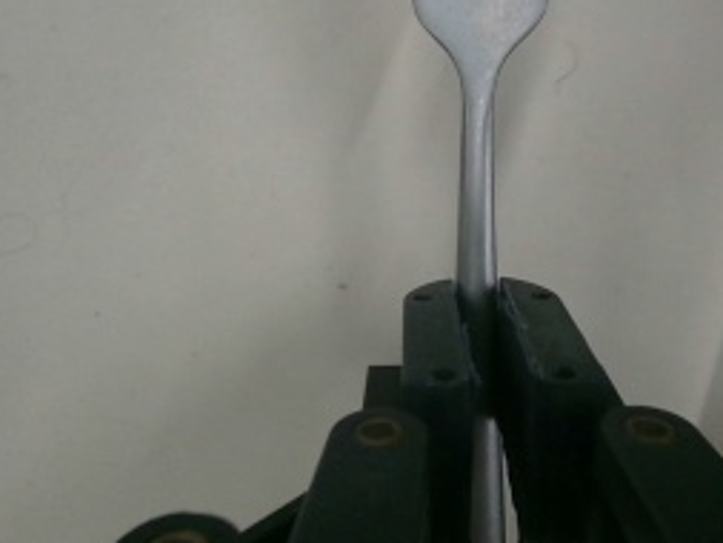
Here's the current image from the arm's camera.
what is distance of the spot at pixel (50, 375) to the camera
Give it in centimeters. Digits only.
12.1
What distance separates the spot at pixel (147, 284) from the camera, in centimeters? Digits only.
12.5
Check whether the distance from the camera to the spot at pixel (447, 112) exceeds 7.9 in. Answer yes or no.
No
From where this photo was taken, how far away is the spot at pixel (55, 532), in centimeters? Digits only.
11.8
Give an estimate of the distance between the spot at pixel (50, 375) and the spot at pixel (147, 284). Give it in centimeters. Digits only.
2.4
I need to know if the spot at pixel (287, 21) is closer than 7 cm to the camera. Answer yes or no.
No
